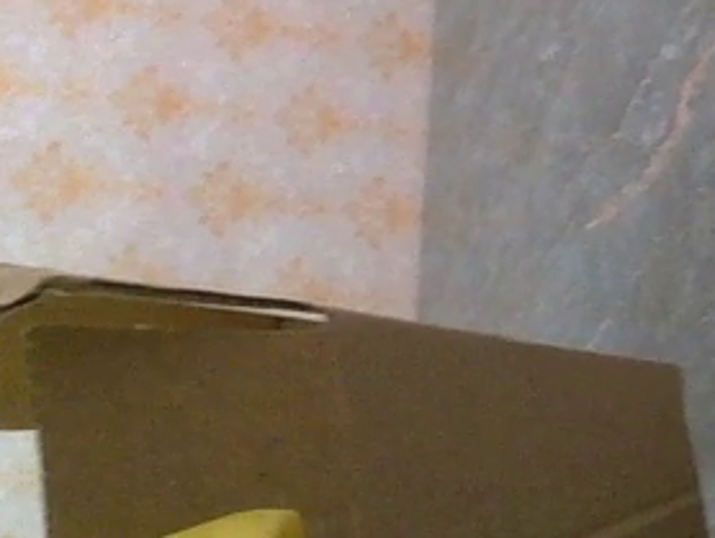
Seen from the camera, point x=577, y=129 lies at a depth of 47.4 cm.
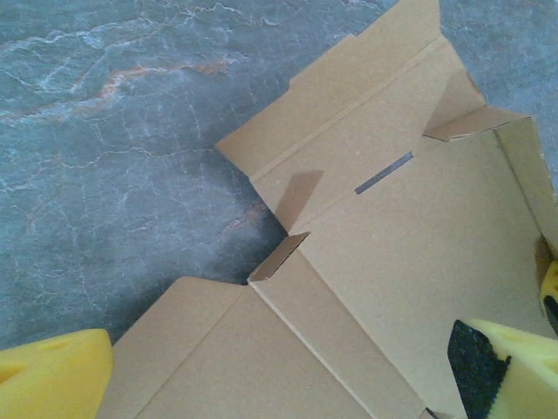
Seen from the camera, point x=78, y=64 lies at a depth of 18.7 cm.
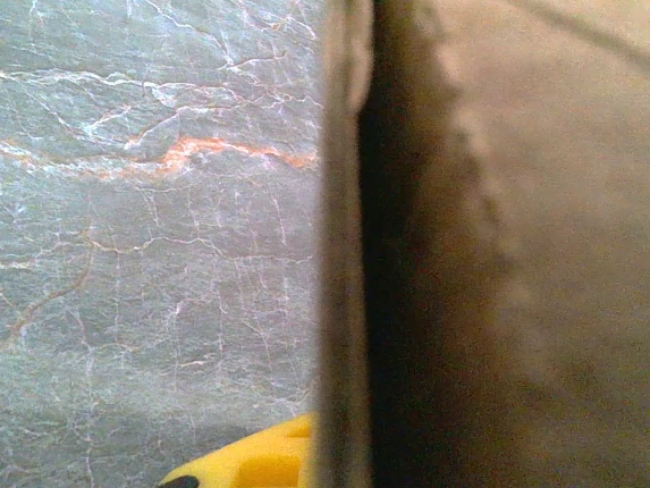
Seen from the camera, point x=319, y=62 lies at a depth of 27.0 cm.
